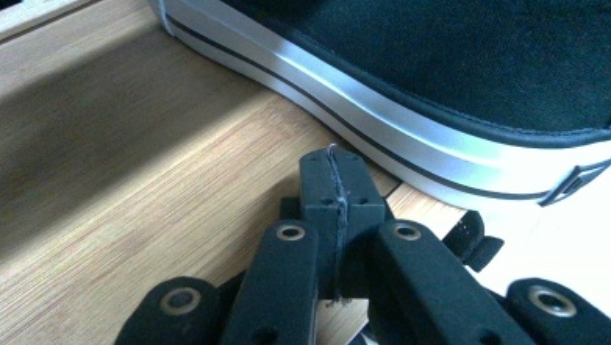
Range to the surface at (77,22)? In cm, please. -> 17.2 centimeters
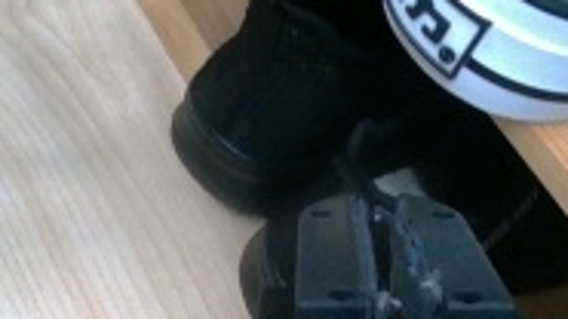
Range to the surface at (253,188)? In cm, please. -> 31.4 centimeters
